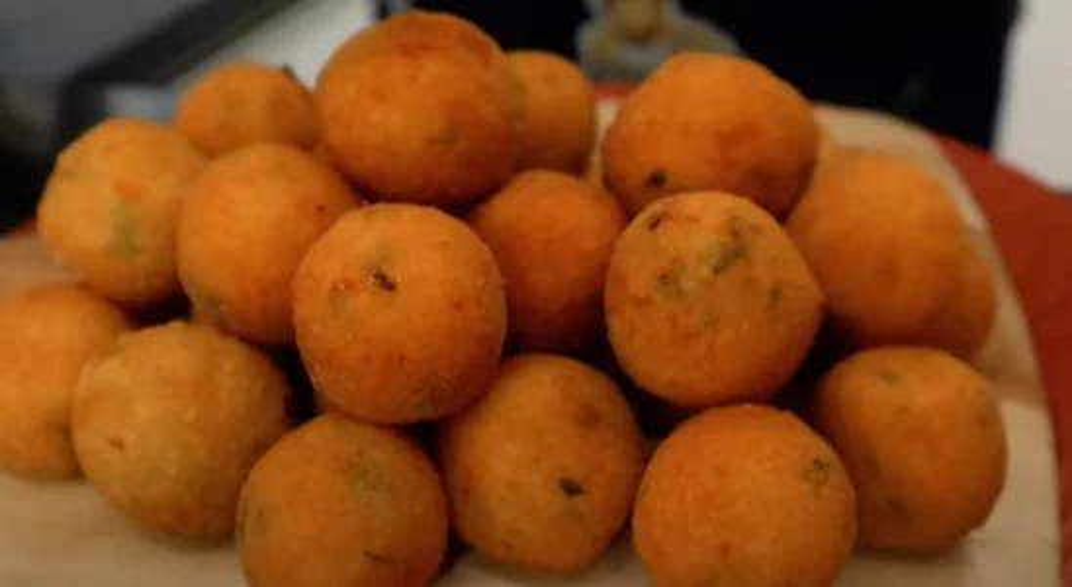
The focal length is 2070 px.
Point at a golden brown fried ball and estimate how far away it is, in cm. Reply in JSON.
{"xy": [177, 425], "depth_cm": 39.4}
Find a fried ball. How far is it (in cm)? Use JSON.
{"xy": [400, 314], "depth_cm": 37.7}
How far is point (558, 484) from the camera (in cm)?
38.5
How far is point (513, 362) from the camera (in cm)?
40.1
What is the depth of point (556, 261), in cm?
40.5
